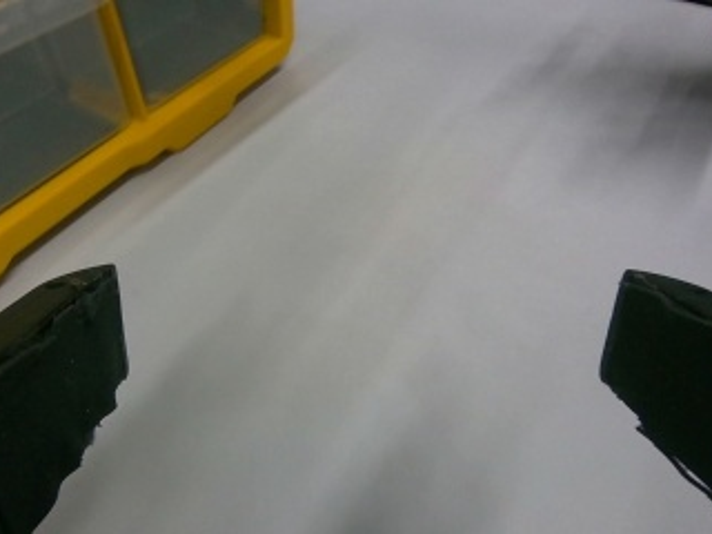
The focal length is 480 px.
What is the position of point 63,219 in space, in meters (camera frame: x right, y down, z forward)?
(-0.154, -0.025, 0.243)

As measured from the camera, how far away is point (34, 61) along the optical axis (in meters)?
0.194

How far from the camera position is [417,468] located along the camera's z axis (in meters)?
0.181

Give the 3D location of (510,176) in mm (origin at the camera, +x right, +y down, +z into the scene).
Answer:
(89, -52, 289)

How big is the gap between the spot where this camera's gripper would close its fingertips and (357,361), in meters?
0.097

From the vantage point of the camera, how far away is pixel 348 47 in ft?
1.228

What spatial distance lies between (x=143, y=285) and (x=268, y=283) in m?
0.059

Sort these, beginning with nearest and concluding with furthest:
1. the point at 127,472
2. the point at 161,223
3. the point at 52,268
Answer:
the point at 127,472 → the point at 52,268 → the point at 161,223

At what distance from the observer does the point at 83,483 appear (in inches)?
6.51

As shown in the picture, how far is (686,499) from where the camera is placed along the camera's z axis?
0.183 m

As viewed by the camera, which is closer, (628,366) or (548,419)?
(628,366)

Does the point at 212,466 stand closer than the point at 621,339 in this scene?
No

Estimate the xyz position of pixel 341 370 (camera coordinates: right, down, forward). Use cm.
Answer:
(-0.6, 4.3, 20.3)

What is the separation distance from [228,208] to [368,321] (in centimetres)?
10.1

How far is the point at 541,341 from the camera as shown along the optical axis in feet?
0.722

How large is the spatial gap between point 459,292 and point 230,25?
0.214 meters

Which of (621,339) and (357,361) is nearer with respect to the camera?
(621,339)

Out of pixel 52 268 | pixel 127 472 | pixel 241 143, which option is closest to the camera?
pixel 127 472

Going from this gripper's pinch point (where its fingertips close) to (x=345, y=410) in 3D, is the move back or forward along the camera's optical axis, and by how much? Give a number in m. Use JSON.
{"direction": "forward", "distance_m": 0.078}

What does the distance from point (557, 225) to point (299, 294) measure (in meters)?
0.144

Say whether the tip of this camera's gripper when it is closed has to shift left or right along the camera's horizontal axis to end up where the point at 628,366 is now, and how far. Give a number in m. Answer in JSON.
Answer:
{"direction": "right", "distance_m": 0.046}

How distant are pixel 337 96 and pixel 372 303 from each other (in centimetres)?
17.2

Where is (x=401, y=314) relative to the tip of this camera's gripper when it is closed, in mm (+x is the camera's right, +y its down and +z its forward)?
(20, 14, 109)

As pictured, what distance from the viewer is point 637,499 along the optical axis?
0.181m

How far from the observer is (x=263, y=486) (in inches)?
6.74

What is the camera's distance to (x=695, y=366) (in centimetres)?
7.5

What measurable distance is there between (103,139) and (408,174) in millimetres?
169
